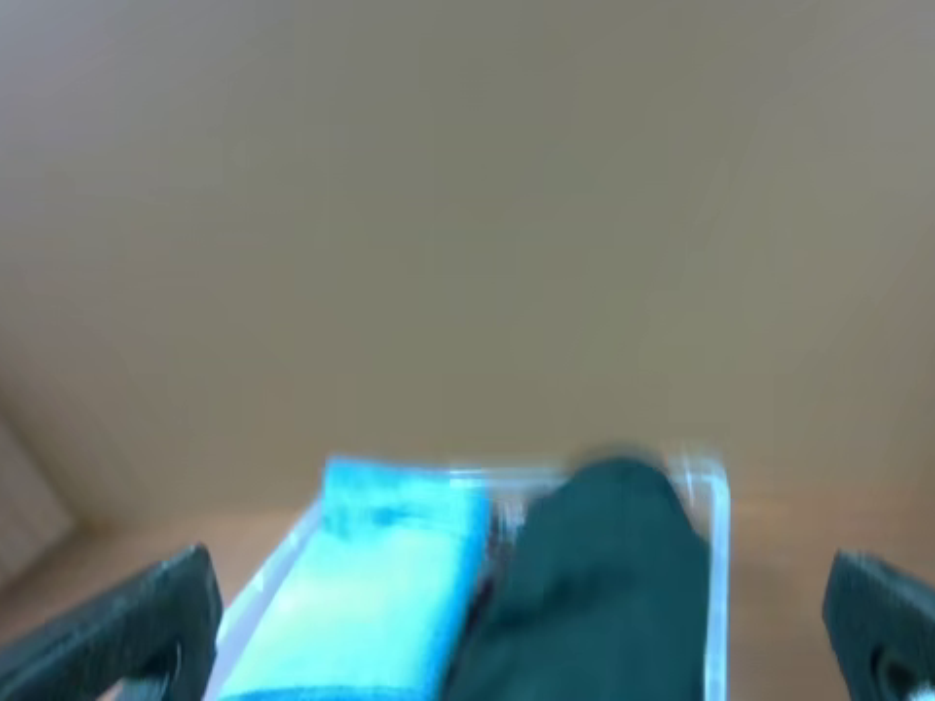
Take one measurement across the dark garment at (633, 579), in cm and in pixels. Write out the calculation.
Physical span ≈ 13.8 cm
Edge pixels: (497, 579), (708, 579)
Apparent span = 708 − 497 = 211 px
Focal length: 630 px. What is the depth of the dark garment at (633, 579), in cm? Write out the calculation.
Depth = focal length × physical span / apparent span = 630 × 13.8 / 211 = 41.2 cm
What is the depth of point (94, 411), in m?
0.84
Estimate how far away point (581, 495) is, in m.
0.47
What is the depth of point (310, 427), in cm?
77.4
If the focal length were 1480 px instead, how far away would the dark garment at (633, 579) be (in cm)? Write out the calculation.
Depth = focal length × physical span / apparent span = 1480 × 13.8 / 211 = 96.8 cm
